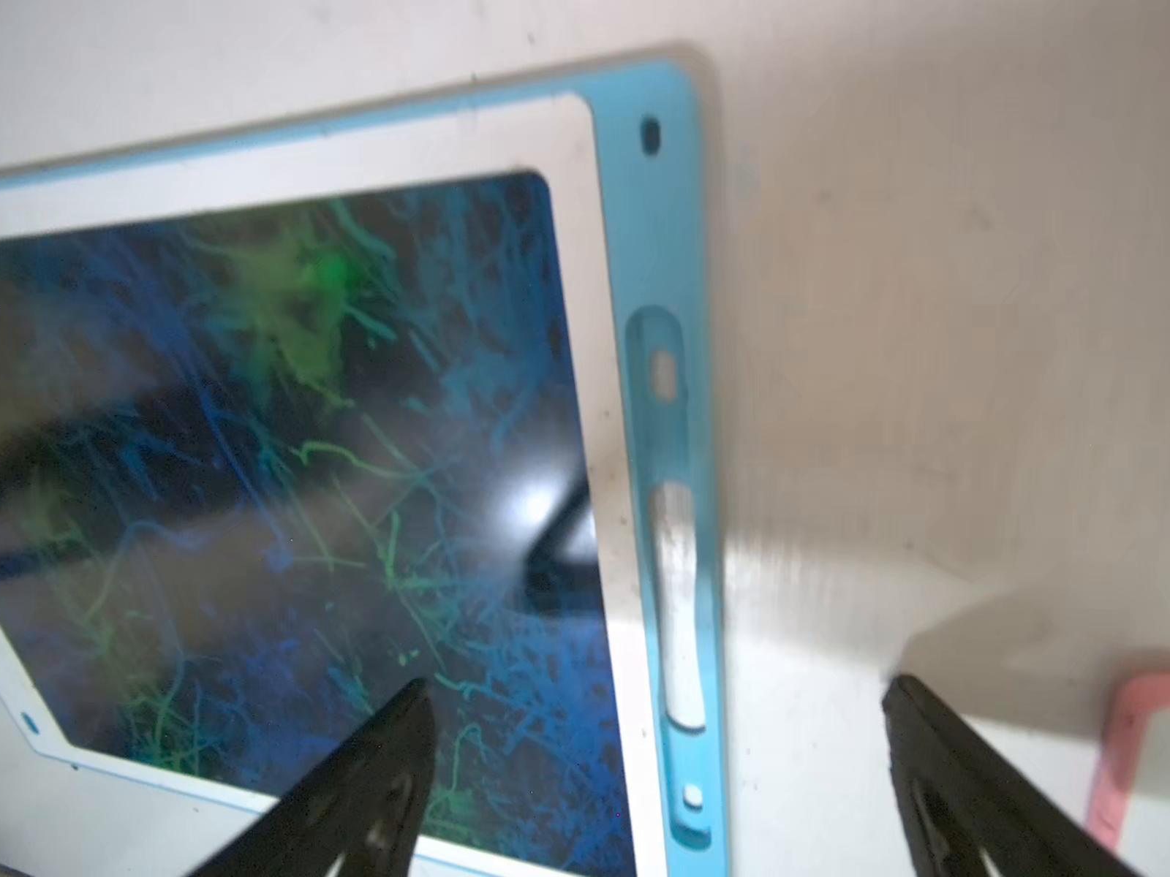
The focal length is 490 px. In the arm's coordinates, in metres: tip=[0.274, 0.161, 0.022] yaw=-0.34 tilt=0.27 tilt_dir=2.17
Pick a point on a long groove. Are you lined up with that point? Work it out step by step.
Long groove: at (672, 532)
Where the gripper would land: (662, 665)
Gap right in the image ≈ 0.002 m
Gap up in the image ≈ 0.030 m
Image right, in the arm's axes = (cos(yaw), sin(yaw)) = (cos(-0.34), sin(-0.34)) = (0.943, -0.333)
Image up, in the arm's axes = (-sin(yaw), cos(yaw)) = (0.333, 0.943)
Move = gap right × image right + gap up × image up = 0.002 × (0.943, -0.333) + 0.030 × (0.333, 0.943) = (0.012, 0.028) m
New position = tip + move = (0.274, 0.161) + (0.012, 0.028) = (0.286, 0.189) m
Distance to move = √(0.012² + 0.028²) = 0.030 m
Lined up (within 0.02 m)? 0.030 ≥ 0.02, so no
